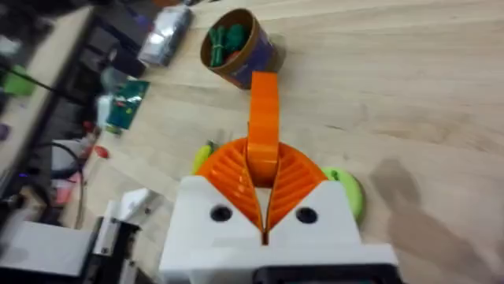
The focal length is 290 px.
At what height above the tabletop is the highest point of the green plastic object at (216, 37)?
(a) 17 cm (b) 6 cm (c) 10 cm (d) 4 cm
(c) 10 cm
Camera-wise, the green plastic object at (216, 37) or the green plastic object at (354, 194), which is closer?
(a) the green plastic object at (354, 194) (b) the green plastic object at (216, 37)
(a) the green plastic object at (354, 194)
